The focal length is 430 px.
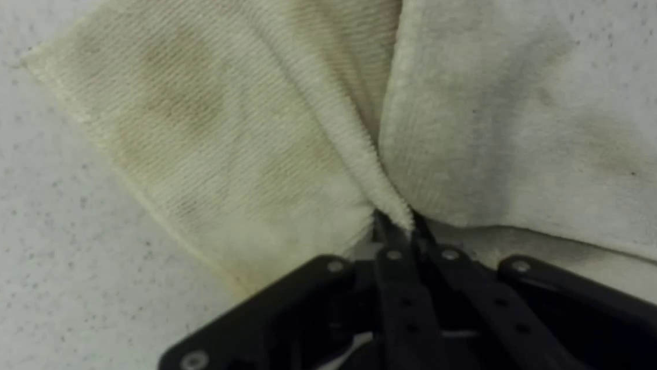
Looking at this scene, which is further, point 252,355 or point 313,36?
point 313,36

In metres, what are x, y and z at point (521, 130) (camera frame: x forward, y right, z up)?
(0.169, 0.075, 0.022)

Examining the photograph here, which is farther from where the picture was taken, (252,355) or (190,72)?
(190,72)

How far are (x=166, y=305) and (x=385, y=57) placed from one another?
5.27 inches

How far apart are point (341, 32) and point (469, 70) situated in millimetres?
50

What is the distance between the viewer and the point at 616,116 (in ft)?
0.548

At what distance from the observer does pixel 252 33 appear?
0.162m

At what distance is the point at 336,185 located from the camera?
17.4 centimetres

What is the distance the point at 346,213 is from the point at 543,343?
9.8 centimetres

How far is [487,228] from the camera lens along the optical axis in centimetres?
18.1

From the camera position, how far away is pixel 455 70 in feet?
0.525

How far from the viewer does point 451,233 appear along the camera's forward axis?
7.07 inches

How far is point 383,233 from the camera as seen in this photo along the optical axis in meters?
0.149

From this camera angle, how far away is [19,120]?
0.523 feet

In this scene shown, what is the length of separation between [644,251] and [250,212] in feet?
0.529

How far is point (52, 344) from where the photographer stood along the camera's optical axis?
0.177 m

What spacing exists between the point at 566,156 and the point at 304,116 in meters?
0.104

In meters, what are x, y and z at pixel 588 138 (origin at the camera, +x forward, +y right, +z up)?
(0.169, 0.101, 0.018)

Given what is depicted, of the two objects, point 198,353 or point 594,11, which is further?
point 594,11

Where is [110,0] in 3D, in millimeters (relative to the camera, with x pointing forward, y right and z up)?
(153, -80, 67)

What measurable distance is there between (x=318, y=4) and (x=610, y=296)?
131 mm
